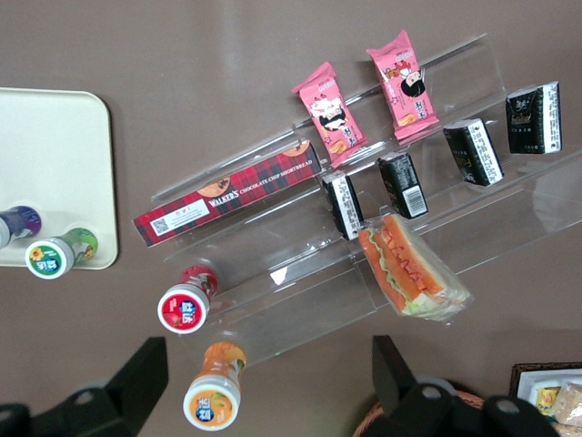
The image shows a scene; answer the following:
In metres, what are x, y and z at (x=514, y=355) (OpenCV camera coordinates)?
(0.378, 0.235, 0.598)

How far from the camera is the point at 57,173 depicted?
526 mm

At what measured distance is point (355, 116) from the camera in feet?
1.690

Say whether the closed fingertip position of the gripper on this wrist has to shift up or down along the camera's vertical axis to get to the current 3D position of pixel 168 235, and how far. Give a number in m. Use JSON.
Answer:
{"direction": "up", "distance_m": 0.033}

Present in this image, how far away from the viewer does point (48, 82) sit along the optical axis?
0.501 m

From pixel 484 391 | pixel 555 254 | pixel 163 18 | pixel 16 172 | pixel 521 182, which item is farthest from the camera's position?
pixel 484 391

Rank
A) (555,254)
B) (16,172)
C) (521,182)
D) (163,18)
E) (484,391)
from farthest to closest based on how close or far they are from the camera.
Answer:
(484,391) → (555,254) → (16,172) → (163,18) → (521,182)

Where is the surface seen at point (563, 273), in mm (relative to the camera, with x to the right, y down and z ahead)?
(439, 89, 568)

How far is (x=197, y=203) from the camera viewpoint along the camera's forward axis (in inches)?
16.82

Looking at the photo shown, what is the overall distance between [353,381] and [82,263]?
49.1 centimetres

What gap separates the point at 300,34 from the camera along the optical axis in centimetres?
49.2

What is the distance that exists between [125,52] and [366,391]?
66.4 centimetres

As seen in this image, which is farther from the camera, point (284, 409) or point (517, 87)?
point (284, 409)

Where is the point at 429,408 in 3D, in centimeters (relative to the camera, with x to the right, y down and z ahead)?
(3.5, 4.9, 9.0)

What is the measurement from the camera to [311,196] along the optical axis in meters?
0.526

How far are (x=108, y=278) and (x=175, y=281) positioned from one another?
0.108 metres

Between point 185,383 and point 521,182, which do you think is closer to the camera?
point 521,182

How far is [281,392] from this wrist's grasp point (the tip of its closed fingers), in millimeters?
520

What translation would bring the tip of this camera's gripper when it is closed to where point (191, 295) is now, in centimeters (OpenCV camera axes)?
(-10.6, 3.2, 23.6)

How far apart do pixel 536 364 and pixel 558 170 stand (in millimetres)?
392

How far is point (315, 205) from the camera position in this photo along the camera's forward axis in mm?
531

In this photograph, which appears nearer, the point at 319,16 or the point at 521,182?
the point at 521,182

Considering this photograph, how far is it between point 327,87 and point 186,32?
22.2cm

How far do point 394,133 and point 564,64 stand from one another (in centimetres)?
26.0

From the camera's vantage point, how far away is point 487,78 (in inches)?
19.87

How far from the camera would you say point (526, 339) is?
0.592 metres

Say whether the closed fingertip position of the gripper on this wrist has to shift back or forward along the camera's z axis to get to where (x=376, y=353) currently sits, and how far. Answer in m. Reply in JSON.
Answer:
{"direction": "back", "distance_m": 0.026}
